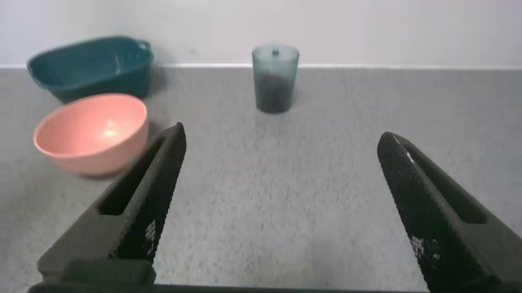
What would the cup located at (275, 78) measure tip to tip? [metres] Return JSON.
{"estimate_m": 0.133}
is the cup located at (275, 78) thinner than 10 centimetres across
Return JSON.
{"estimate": true}
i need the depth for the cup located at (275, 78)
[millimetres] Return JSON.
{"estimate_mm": 464}
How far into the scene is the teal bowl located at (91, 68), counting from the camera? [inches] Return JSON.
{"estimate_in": 23.5}
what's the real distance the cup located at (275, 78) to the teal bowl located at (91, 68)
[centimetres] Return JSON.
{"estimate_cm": 43.4}
